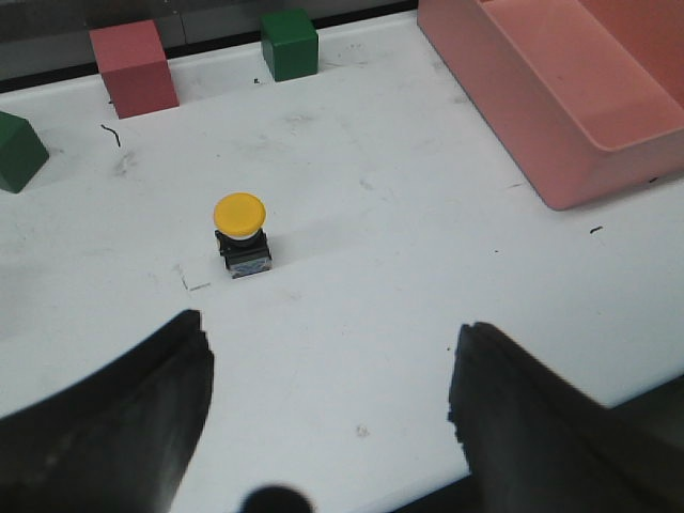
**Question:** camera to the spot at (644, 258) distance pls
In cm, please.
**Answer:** 47.5 cm

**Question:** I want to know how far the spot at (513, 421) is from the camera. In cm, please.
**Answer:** 8.8 cm

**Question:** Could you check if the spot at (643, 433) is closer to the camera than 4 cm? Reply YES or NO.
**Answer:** NO

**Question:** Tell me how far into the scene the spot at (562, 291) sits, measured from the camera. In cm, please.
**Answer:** 45.1 cm

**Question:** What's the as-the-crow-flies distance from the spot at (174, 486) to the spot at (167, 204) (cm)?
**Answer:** 39.9 cm

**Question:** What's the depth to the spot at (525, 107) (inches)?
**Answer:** 18.8 in

